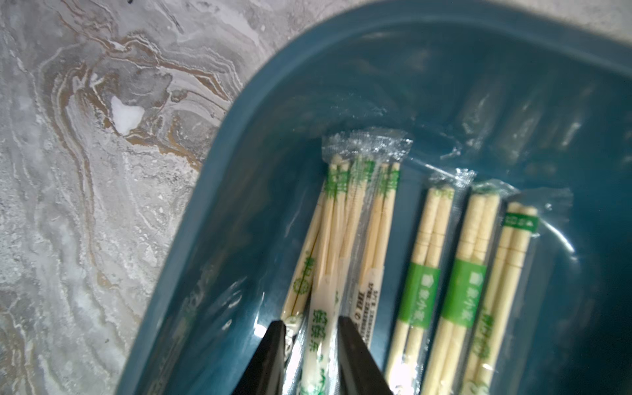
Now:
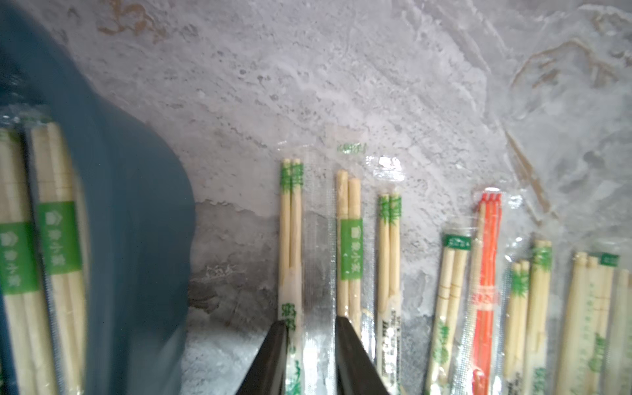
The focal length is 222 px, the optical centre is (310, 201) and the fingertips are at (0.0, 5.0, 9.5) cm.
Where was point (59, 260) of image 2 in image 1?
[468, 315]
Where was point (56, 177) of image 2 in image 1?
[480, 242]
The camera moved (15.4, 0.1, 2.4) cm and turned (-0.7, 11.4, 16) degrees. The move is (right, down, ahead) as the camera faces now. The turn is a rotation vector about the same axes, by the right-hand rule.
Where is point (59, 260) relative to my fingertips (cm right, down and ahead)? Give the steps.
In image 1: (468, 315)
Lens distortion: small
With the camera's turn undone = (468, 315) rotated by (0.7, -11.4, -16) degrees = (430, 262)
Shift in x = 430 − 59 = 371 px
Pixels from centre = 430 − 310 = 120 px
Depth = (focal length × move right − pixels from centre × move ahead) / shift = (222 × 15.4 − 120 × 2.4) / 371 = (3418.8 − 288) / 371 = 3130.8 / 371 = 8.4 cm
Right of the camera ≈ -9.6 cm
Down from the camera ≈ 2.1 cm
Offset = (right, down, depth) − fingertips = (-9.6, 2.1, 8.4) − (0.0, 5.0, 9.5) = (-9.6, -2.9, -1.1) cm
Between the fingers? no
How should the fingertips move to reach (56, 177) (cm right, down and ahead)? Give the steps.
In image 1: (480, 242)
Lens distortion: small
With the camera's turn undone = (480, 242) rotated by (0.7, -11.4, -16) degrees = (422, 198)
Shift in x = 422 − 56 = 366 px
Pixels from centre = 422 − 310 = 112 px
Depth = (focal length × move right − pixels from centre × move ahead) / shift = (222 × 15.4 − 112 × 2.4) / 366 = (3418.8 − 268.8) / 366 = 3150 / 366 = 8.6 cm
Right of the camera = (x − centre x) × depth / focal length = (56 − 310) × 8.6 / 222 = -9.8 cm
Down from the camera = (y − centre y) × depth / focal length = (177 − 201) × 8.6 / 222 = -0.9 cm
Offset = (right, down, depth) − fingertips = (-9.8, -0.9, 8.6) − (0.0, 5.0, 9.5) = (-9.8, -5.9, -0.9) cm
Between the fingers? no
